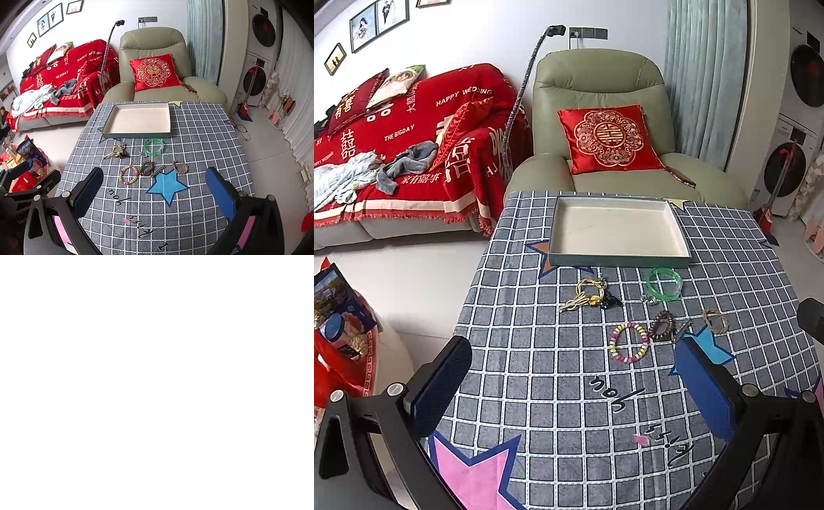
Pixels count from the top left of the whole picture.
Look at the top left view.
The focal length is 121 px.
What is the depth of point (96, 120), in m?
0.594
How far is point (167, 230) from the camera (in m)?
0.260
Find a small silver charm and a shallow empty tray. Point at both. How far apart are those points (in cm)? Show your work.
Small silver charm: pixel (143, 154), depth: about 43.9 cm
Shallow empty tray: pixel (137, 135), depth: about 47.7 cm
Gap across the image: about 7.5 cm
Depth gap = 47.7 - 43.9 = 3.8 cm
Distance = sqrt(gap across the image^2 + depth gap^2) = sqrt(7.5^2 + 3.8^2) = 8.4 cm
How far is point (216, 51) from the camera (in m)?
0.784
